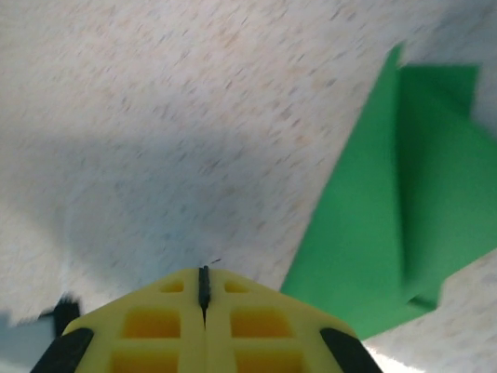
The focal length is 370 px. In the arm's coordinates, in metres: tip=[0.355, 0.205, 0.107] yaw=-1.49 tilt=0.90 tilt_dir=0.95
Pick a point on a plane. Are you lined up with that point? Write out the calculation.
Plane: pixel (385, 224)
Going straight down, the gripper lands at: (357, 239)
Gap right in the picture ~ 0.013 m
Gap up in the picture ~ 0.008 m
Picture right, in the arm's axes = (cos(yaw), sin(yaw)) = (cos(-1.49), sin(-1.49)) = (0.081, -0.997)
Picture up, in the arm's axes = (-sin(yaw), cos(yaw)) = (0.997, 0.081)
Move = gap right * picture right + gap up * picture up = 0.013 * (0.081, -0.997) + 0.008 * (0.997, 0.081) = (0.009, -0.012) m
Target = tip + move = (0.355, 0.205) + (0.009, -0.012) = (0.364, 0.193) m
Length of the move = sqrt(0.009**2 + (-0.012)**2) = 0.015 m
Lined up (within 0.02 m)? 0.015 < 0.02, so yes
